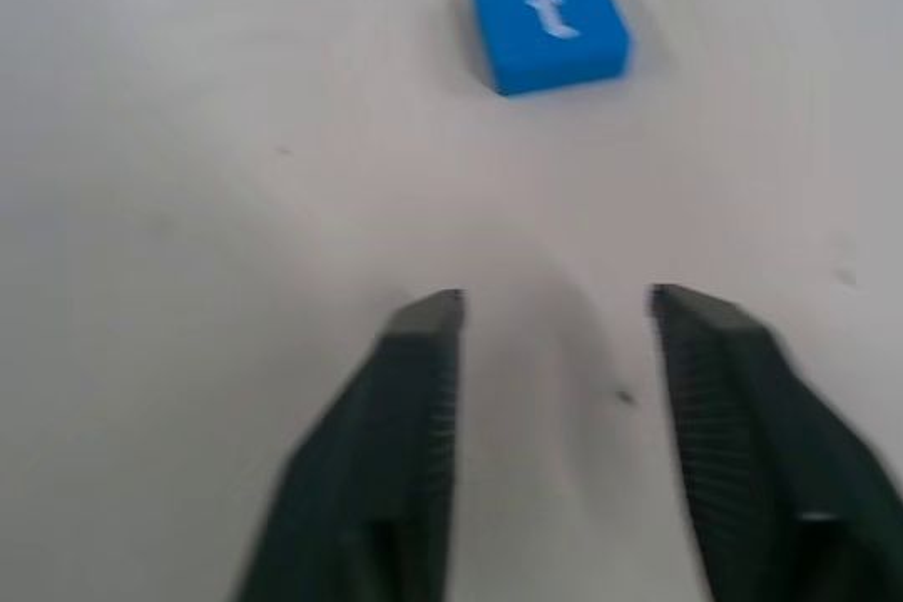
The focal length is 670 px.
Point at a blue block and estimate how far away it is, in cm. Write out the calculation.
Position in the image: (552, 24)
Edges: (484, 38), (619, 14)
Size in pixels = √((619 - 484)² + (38 - 14)²) = 137 px
Real size ≈ 3.0 cm
Distance from the camera = focal length × real size / size in pixels = 670 × 3.0 / 137 = 14.7 cm
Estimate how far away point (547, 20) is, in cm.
14.2
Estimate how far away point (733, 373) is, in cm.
7.2
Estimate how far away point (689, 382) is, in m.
0.086
